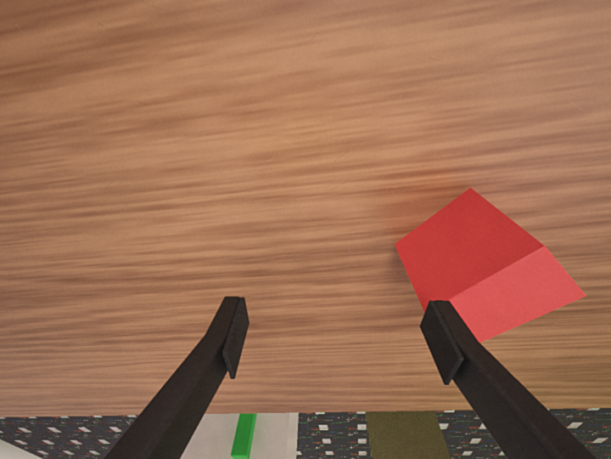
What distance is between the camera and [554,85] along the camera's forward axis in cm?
13.5

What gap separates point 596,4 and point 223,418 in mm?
1980

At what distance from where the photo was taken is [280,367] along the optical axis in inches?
12.18

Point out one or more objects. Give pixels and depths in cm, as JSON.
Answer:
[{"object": "block", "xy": [484, 267], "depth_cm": 13.0}]

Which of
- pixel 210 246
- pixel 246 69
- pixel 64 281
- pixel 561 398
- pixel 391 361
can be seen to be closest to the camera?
pixel 246 69

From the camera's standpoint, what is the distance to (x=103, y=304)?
0.25m

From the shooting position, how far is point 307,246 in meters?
0.20

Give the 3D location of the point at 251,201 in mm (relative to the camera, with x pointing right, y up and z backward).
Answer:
(-40, 20, -182)

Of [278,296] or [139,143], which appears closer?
[139,143]

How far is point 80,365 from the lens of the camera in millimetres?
324

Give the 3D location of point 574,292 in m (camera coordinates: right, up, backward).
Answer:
(0.141, -0.033, -0.129)

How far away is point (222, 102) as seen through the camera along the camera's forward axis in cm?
14.6

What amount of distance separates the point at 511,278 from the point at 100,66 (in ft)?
0.81

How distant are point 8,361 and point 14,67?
1.300ft

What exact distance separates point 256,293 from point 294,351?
0.10 m

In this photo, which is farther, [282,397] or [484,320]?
[282,397]

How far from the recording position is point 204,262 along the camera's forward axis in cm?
21.6

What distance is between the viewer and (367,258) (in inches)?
8.17
